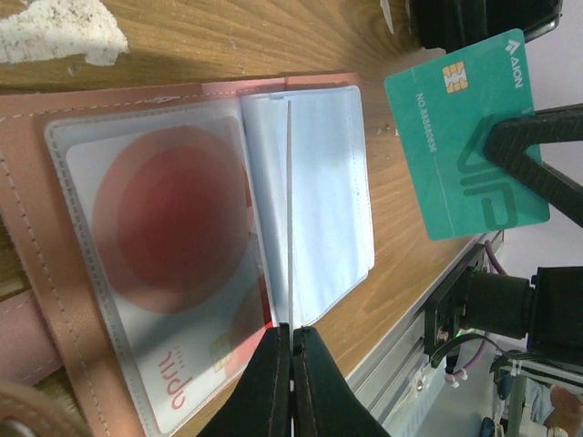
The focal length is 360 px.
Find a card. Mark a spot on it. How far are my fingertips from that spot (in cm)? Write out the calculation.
Where the fingertips would meet: at (293, 350), depth ≈ 9.5 cm
Card: at (448, 100), depth ≈ 15.2 cm
Forward = object depth - fingertip depth = 15.2 - 9.5 = 5.7 cm
Right of the fingertips ≈ 6.7 cm
Down from the fingertips ≈ -8.6 cm
Distance = sqrt(forward^2 + right^2 + down^2) = sqrt(5.7^2 + 6.7^2 + (-8.6)^2) = 12.3 cm
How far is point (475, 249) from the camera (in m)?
0.44
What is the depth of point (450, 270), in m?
0.38
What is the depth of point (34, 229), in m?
0.08
